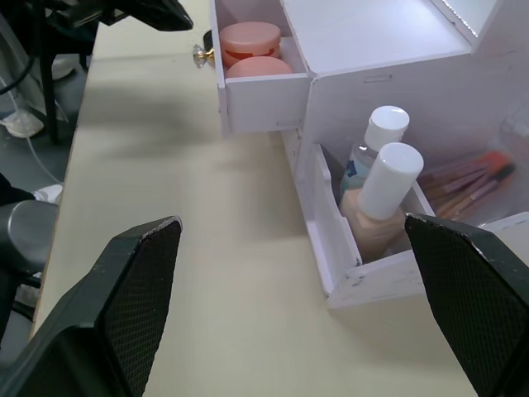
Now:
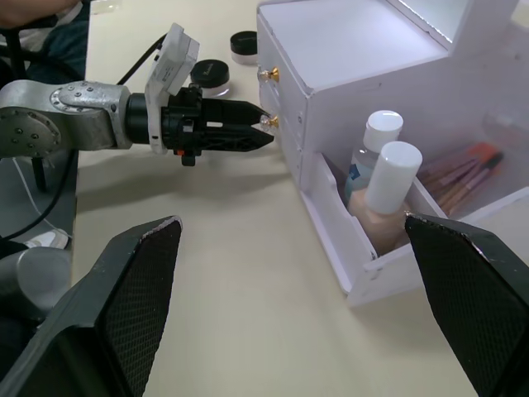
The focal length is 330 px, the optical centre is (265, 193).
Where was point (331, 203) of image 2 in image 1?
[322, 199]
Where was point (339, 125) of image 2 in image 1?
[342, 116]
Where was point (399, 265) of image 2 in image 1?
[383, 275]
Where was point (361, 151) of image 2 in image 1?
[361, 148]
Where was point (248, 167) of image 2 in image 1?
[245, 148]
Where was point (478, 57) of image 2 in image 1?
[504, 57]
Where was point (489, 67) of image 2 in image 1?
[516, 70]
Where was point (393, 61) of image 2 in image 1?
[410, 52]
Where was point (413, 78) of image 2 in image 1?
[429, 73]
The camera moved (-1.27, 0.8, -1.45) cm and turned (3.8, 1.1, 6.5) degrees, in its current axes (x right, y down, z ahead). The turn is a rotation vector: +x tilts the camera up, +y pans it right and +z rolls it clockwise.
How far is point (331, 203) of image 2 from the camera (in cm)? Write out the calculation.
Match in image 1: (322, 199)
Lens distortion: small
With the camera's turn undone = (322, 199) rotated by (-3.8, -1.1, -6.5) degrees = (317, 215)
Parallax in x = 317 - 331 = -14 px
Pixels from centre = 317 - 265 = 52 px
Depth = (focal length · move right - pixels from centre · move ahead) / parallax = (330 · (-1.27) - 52 · (-1.45)) / (-14) = (-419.1 - (-75.4)) / (-14) = -343.7 / (-14) = 24.6 cm
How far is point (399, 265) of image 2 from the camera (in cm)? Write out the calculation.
Match in image 1: (383, 275)
Lens distortion: small
With the camera's turn undone = (383, 275) rotated by (-3.8, -1.1, -6.5) degrees = (388, 284)
Parallax in y = 284 - 265 = 19 px
Pixels from centre = 284 - 193 = 91 px
Depth = (focal length · move down - pixels from centre · move ahead) / parallax = (330 · 0.8 - 91 · (-1.45)) / 19 = (264 - (-131.95)) / 19 = 395.95 / 19 = 20.8 cm
